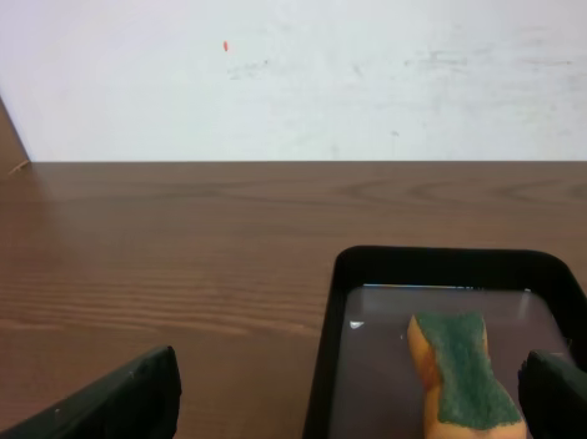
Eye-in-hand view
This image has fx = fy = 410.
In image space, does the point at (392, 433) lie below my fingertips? Yes.
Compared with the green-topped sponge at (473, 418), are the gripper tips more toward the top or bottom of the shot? The gripper tips are closer to the top edge than the green-topped sponge at (473, 418).
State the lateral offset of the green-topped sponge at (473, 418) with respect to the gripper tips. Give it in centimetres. Looks like 7.0 centimetres right.
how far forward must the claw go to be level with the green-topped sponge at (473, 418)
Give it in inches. Approximately 3.3 inches.
